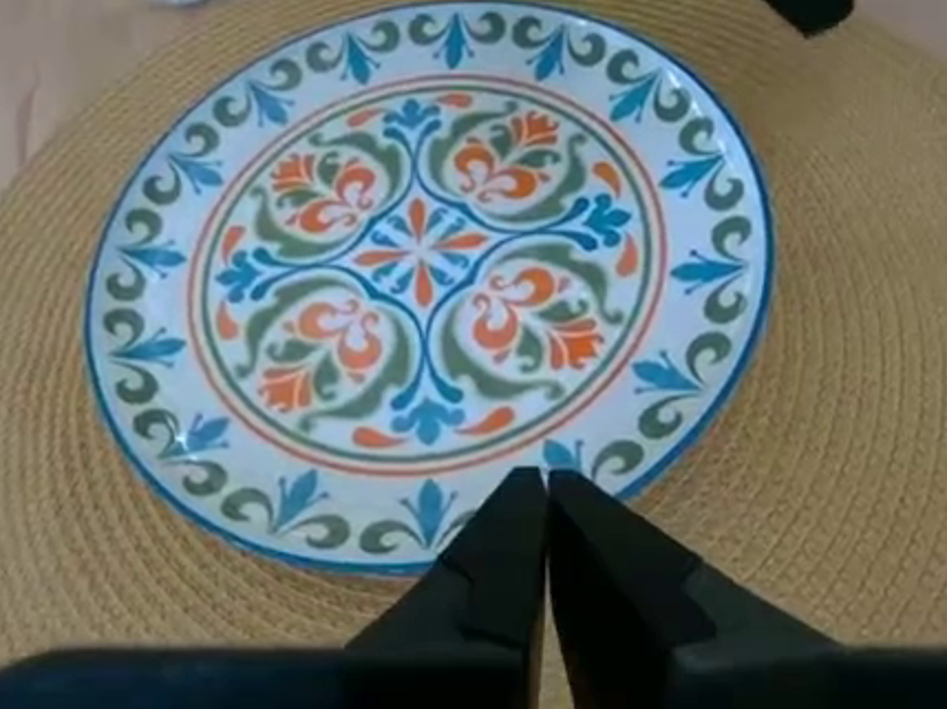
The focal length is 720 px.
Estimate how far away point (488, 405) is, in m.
0.204
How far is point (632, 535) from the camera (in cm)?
8.0
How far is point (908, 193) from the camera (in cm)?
22.2
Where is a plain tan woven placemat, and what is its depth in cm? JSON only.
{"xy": [910, 484], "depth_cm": 18.4}
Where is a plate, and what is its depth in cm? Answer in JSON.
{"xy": [429, 283], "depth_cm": 22.7}
